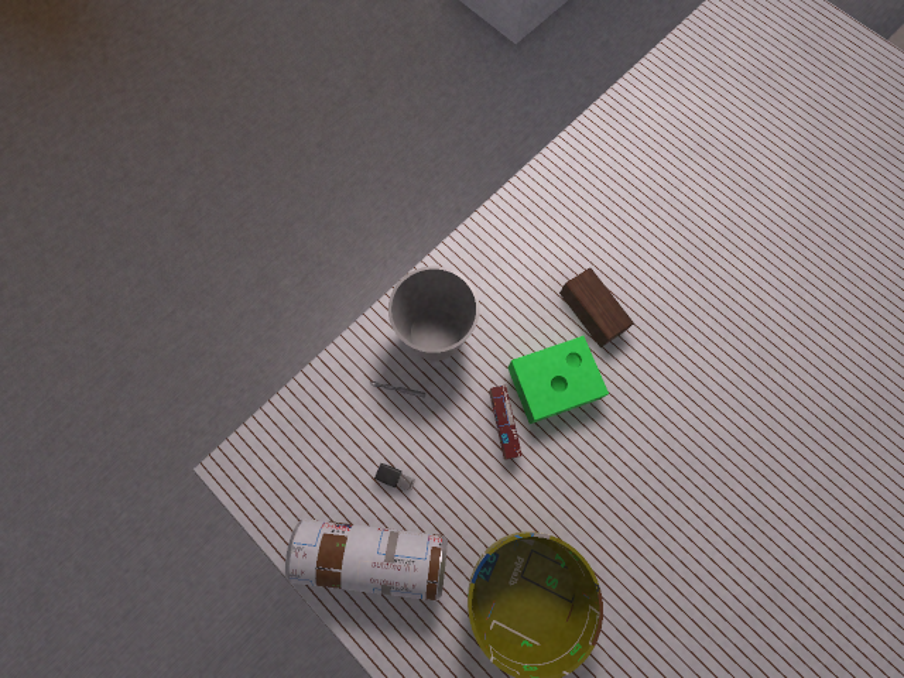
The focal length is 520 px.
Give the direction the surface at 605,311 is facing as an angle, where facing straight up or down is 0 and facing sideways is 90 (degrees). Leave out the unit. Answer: 0
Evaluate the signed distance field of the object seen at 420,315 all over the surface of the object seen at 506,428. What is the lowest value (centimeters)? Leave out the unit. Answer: 4.9
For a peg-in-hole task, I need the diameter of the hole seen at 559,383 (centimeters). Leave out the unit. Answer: 1.6
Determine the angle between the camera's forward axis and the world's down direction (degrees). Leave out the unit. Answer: 16
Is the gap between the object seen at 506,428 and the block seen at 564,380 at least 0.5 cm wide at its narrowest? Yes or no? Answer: Yes
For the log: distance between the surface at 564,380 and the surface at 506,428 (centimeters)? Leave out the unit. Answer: 7.3
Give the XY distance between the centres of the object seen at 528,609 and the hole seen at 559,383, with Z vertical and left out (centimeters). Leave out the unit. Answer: 19.0
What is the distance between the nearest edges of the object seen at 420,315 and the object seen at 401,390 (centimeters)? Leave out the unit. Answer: 3.3
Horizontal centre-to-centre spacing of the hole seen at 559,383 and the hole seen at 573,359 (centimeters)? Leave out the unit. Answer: 2.8
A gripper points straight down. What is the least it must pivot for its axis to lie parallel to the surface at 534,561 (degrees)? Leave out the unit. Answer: 90
